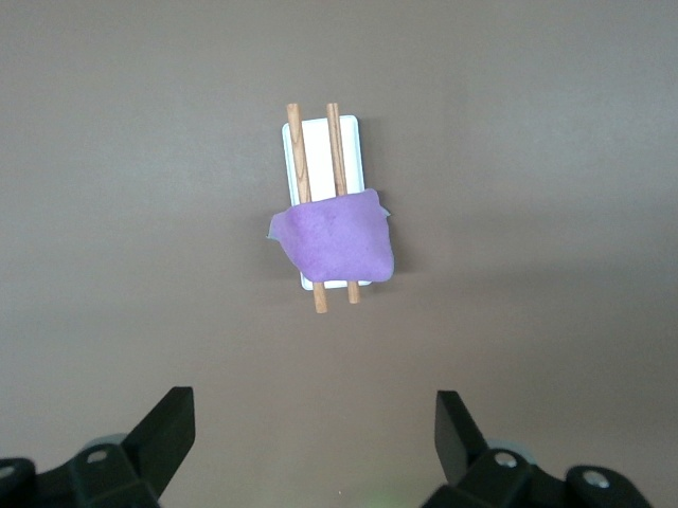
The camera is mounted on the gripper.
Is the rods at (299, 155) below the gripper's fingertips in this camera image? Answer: No.
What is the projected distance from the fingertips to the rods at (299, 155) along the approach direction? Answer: 30.6 cm.
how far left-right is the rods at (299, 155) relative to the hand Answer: 3.8 cm to the left.
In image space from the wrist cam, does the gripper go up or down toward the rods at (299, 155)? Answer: Up.
